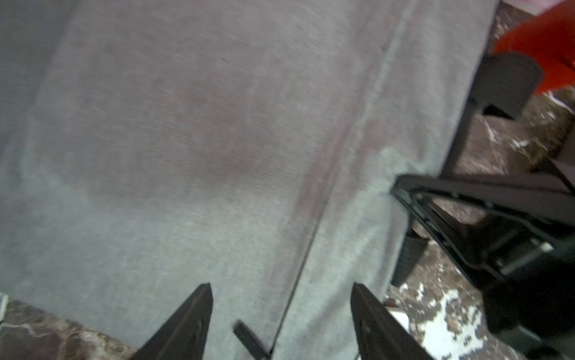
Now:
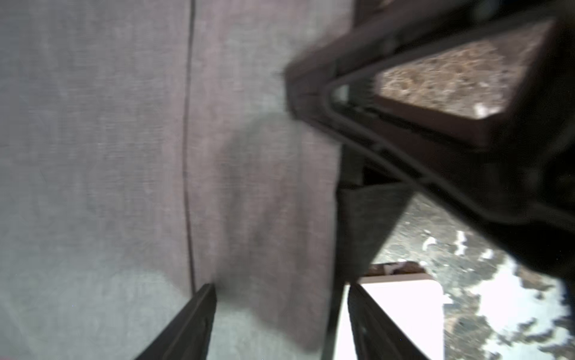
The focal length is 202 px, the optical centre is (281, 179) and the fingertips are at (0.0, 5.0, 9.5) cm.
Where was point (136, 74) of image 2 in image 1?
[299, 132]
